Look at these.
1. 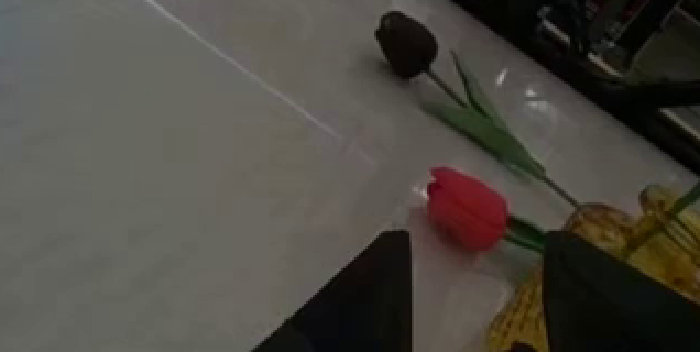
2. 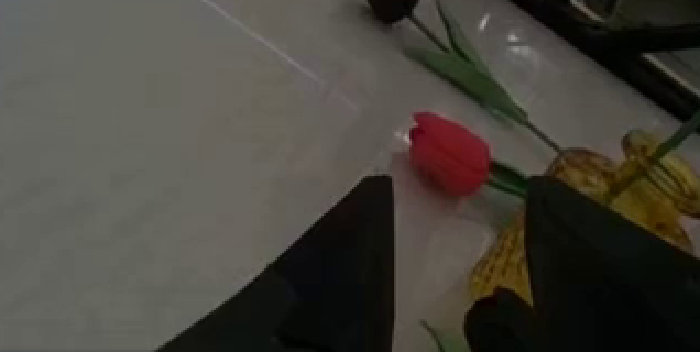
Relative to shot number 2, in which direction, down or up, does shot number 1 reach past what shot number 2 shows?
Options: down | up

up

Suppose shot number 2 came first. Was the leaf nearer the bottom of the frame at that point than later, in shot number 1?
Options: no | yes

no

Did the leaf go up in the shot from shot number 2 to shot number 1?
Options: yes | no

no

